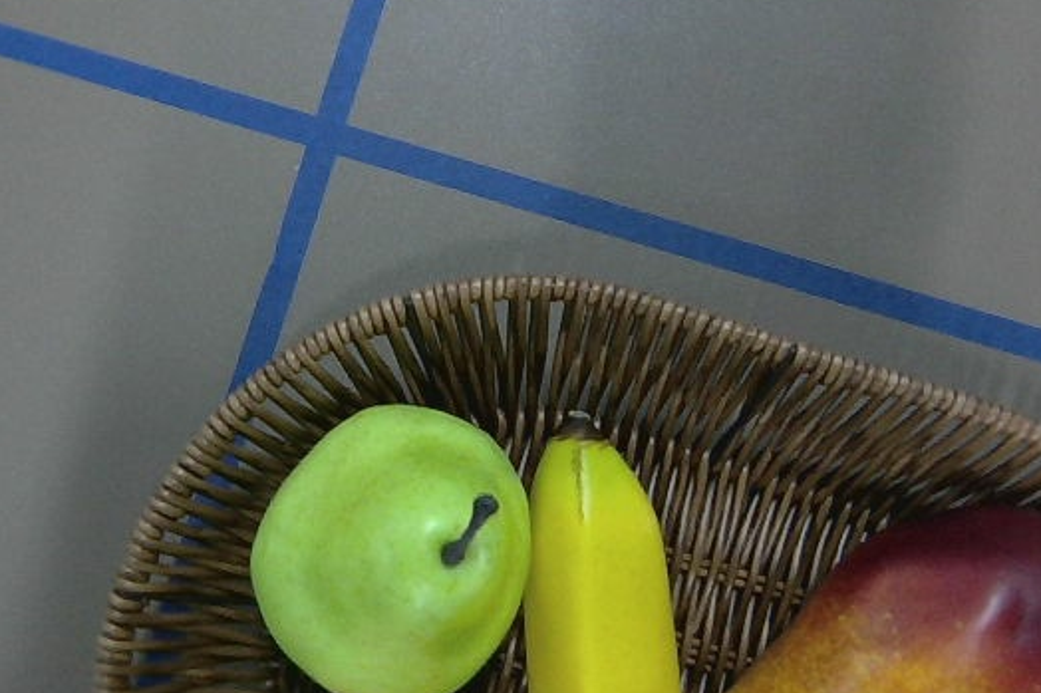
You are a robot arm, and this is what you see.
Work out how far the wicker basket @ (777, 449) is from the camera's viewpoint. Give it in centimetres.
24.7
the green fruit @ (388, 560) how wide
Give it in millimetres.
70
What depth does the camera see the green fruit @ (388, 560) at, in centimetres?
20.6
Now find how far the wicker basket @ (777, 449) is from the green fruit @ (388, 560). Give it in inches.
4.4
